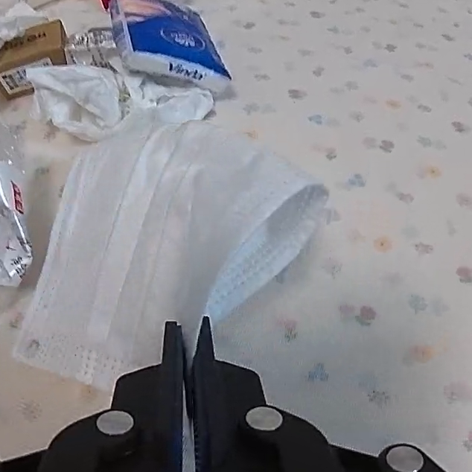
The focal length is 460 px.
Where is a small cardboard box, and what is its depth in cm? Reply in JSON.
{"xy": [25, 53], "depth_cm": 23.4}
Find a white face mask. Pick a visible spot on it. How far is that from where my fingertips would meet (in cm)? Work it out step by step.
Where the fingertips would meet: pixel (184, 340), depth ≈ 12.9 cm
White face mask: pixel (167, 211), depth ≈ 14.3 cm
Ahead = object depth − fingertip depth = 14.3 − 12.9 = 1.4 cm
Right of the fingertips ≈ -0.5 cm
Down from the fingertips ≈ -3.8 cm
Straight-line distance = √(ahead² + right² + down²) = √(1.4² + (-0.5)² + (-3.8)²) = 4.1 cm
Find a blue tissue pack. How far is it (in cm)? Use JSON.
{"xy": [167, 39], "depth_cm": 21.1}
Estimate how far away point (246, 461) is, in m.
0.070
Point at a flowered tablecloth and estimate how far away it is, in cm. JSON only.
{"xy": [368, 75], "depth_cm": 23.1}
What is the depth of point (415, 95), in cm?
21.9
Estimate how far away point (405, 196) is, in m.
0.183
